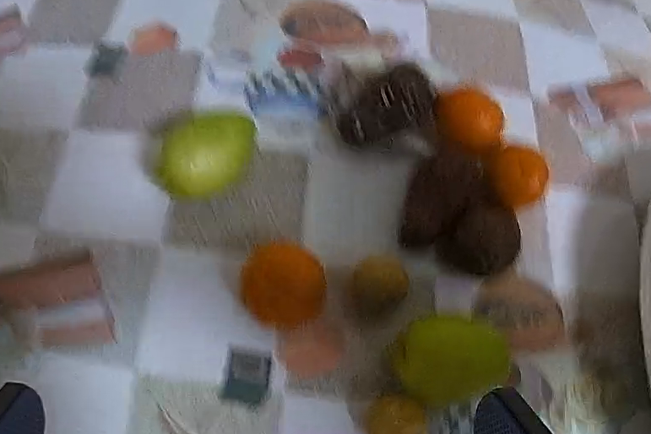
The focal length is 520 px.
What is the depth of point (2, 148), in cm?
27.1
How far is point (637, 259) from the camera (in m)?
0.24
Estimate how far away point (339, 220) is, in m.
0.25
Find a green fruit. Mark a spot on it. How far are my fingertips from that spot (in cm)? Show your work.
Where the fingertips would meet: pixel (253, 370), depth ≈ 13.1 cm
Green fruit: pixel (206, 156), depth ≈ 22.7 cm
Forward = object depth − fingertip depth = 22.7 − 13.1 = 9.6 cm
Right of the fingertips ≈ -2.1 cm
Down from the fingertips ≈ -6.9 cm
Straight-line distance = √(forward² + right² + down²) = √(9.6² + (-2.1)² + (-6.9)²) = 12.0 cm
